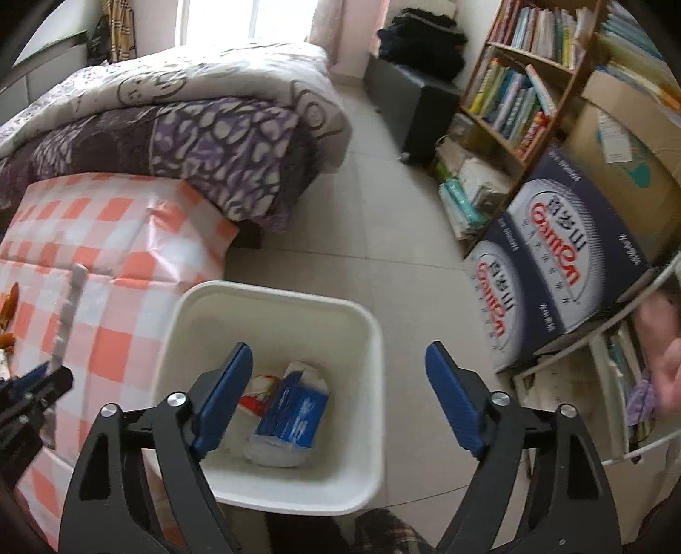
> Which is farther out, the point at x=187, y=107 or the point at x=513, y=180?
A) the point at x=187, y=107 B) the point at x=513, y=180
B
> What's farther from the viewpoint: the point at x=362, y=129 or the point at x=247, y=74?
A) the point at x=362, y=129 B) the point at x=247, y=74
A
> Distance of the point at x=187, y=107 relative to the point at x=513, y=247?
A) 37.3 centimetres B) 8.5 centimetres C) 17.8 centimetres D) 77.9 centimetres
D
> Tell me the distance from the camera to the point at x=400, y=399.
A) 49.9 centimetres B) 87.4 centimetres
A
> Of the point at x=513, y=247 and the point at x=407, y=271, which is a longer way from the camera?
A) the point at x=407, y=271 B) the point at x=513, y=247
A
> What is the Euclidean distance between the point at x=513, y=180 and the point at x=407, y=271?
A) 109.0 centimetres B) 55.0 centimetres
B
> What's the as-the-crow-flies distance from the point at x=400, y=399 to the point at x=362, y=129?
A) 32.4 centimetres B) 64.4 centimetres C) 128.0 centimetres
C
